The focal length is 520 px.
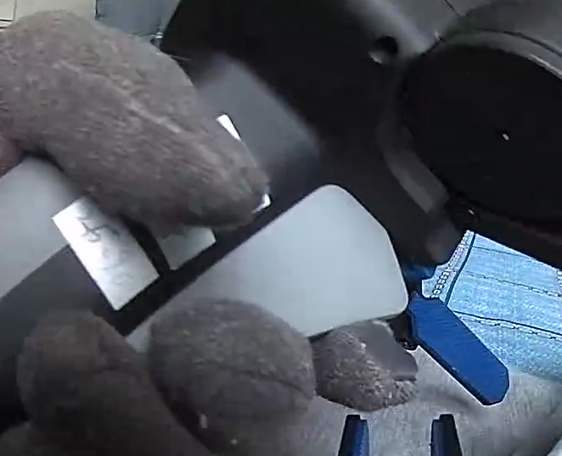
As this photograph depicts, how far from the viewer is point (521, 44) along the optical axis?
0.07 meters

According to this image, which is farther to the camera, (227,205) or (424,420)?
(424,420)

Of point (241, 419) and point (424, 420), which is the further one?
point (424, 420)

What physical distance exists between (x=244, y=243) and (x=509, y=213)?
4.5 centimetres

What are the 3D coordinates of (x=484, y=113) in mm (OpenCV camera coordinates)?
(30, -18, 73)

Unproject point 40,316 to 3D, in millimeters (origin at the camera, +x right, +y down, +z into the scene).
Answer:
(-35, 11, 69)

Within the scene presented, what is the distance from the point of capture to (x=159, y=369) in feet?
0.23

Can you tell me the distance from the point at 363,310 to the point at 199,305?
2.8cm

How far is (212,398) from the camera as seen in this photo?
0.07m

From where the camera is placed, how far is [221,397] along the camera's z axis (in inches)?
2.78

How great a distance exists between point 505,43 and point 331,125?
0.03 m

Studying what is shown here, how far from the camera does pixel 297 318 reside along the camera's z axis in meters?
0.08

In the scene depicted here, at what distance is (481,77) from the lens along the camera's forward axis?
70mm

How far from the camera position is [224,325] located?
0.07 metres

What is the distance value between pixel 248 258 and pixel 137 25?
1.70 m

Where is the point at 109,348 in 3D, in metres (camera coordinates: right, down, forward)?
(-0.024, 0.016, 0.068)

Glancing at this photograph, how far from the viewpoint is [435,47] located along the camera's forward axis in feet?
0.24

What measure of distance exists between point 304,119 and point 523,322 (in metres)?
0.40

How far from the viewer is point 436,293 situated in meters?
0.46

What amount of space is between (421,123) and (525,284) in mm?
506

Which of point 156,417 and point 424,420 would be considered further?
point 424,420
